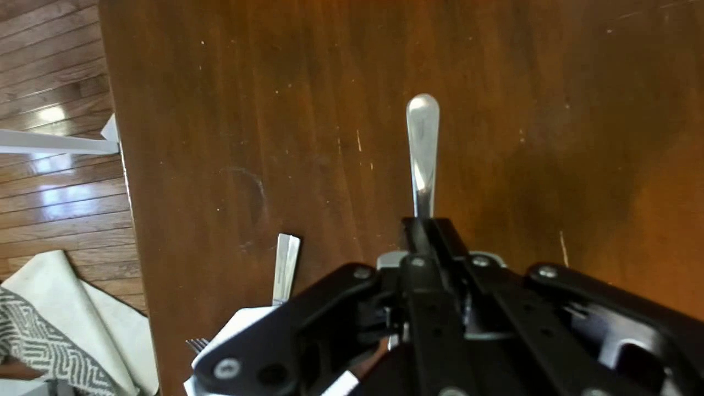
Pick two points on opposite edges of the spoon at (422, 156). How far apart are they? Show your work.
Real size ≈ 1.1 cm
Opposite edges: (410, 156), (436, 156)
Apparent size = 436 - 410 = 26 px
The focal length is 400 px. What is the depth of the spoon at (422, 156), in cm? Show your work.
Depth = focal length × real size / apparent size = 400 × 1.1 / 26 = 16.9 cm
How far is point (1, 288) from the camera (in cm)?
151.6
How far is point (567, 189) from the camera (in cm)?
25.8
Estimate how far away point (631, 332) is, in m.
0.100
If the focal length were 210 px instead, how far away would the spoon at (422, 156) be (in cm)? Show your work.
Depth = focal length × real size / apparent size = 210 × 1.1 / 26 = 8.9 cm
